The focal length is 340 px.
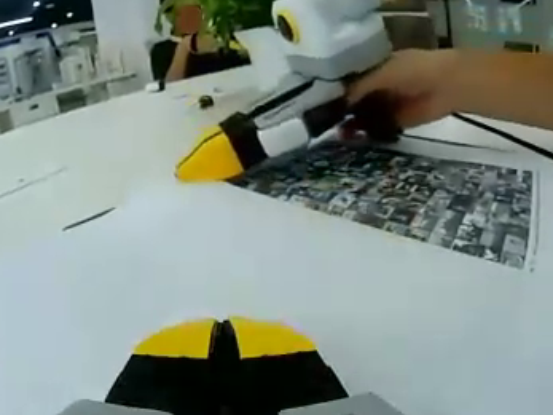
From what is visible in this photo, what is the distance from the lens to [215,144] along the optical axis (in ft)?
0.756

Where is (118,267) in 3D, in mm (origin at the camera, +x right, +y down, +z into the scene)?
(-84, 35, 167)

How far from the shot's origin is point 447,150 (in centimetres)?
26.9

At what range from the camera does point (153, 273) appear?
161 mm

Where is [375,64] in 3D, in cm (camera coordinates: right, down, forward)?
(7.3, -9.6, 21.5)

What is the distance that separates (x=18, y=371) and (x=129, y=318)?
58mm

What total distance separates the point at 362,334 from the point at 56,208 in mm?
252

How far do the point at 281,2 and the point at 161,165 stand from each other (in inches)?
7.49

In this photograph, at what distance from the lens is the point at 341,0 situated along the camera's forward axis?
0.187 meters

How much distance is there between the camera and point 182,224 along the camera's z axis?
203 mm

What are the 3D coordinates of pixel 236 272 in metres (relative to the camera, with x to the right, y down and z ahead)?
(-0.018, 0.031, 0.160)

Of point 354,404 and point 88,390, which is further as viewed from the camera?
point 88,390

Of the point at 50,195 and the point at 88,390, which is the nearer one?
the point at 88,390

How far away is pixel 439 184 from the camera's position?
21.0cm

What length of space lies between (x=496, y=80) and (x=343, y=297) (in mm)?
215

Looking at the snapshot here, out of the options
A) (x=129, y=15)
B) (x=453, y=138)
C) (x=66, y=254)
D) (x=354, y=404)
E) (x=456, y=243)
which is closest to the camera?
(x=354, y=404)

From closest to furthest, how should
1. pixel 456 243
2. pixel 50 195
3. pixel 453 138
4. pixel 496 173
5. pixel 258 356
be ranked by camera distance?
pixel 258 356 < pixel 456 243 < pixel 496 173 < pixel 50 195 < pixel 453 138

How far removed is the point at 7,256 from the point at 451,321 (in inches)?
10.04

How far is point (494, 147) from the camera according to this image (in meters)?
0.265

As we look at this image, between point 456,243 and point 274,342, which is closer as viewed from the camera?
point 274,342

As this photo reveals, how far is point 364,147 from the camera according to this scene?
0.296 m

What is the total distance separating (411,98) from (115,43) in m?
3.556

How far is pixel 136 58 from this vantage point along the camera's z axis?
2799 millimetres
